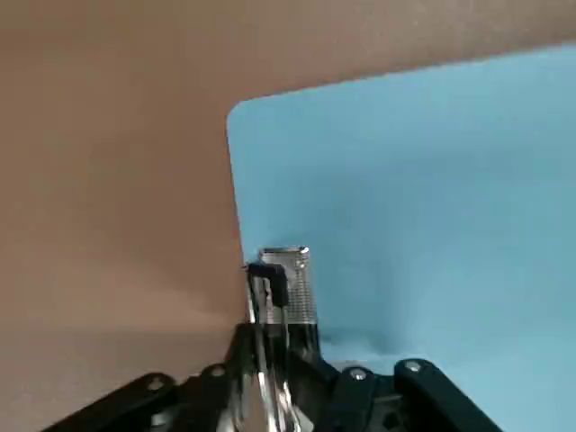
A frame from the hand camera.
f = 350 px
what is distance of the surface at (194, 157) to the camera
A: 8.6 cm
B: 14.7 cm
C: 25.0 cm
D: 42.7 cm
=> B
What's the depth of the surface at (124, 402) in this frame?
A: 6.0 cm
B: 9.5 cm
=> B
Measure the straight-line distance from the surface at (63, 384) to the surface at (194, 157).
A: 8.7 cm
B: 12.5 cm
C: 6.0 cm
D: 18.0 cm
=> B
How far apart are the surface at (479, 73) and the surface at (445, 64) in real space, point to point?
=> 1.3 cm
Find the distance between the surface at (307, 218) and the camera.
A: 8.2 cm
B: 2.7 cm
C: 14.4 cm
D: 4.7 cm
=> C
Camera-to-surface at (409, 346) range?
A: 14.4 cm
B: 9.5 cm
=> A
